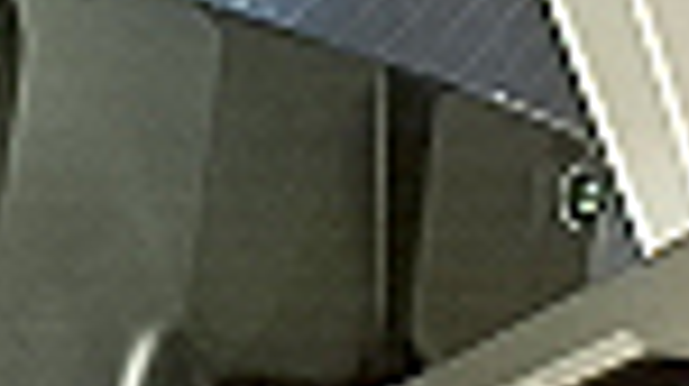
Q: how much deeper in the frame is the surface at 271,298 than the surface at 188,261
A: My estimate is 8.8 cm.
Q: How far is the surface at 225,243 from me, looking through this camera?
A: Maybe 53.3 cm.
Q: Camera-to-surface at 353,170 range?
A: 61.7 cm or so.
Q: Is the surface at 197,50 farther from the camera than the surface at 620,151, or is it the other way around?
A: The surface at 620,151 lies farther out.
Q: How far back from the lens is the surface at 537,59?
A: Approximately 110.9 cm.
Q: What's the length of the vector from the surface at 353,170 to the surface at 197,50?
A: About 17.9 cm.
